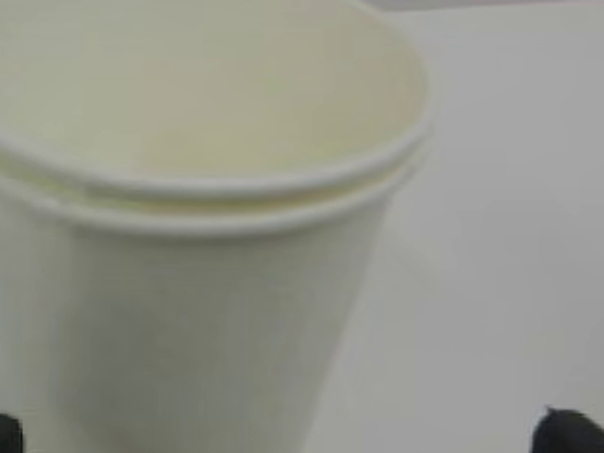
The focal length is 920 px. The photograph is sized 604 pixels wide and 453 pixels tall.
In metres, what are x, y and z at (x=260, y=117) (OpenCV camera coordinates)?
(-0.007, -0.019, 0.161)

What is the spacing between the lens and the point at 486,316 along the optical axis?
0.778ft

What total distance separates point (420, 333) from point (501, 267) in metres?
0.041

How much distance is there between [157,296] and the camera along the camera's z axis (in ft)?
0.373

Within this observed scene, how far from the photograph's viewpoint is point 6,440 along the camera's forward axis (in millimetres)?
105

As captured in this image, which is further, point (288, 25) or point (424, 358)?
point (424, 358)

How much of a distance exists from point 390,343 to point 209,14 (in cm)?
10.0

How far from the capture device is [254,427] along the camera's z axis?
13.9cm

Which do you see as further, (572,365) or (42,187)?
(572,365)

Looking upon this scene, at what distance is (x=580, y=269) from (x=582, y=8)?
222mm

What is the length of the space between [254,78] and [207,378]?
5.8 cm

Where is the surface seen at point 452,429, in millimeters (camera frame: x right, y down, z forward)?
(33, 44, 202)

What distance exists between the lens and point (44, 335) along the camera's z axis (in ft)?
0.408

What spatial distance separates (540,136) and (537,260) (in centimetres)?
7.9

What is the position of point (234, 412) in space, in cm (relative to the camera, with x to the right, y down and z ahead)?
(-1.0, 2.7, 13.4)

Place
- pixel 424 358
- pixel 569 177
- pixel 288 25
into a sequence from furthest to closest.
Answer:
1. pixel 569 177
2. pixel 424 358
3. pixel 288 25

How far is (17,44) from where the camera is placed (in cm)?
13.9

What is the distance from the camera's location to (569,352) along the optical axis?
231 mm

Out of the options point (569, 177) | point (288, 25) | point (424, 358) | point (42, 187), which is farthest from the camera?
point (569, 177)

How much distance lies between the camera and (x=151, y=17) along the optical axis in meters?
0.154

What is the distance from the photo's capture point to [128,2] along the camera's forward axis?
0.495ft
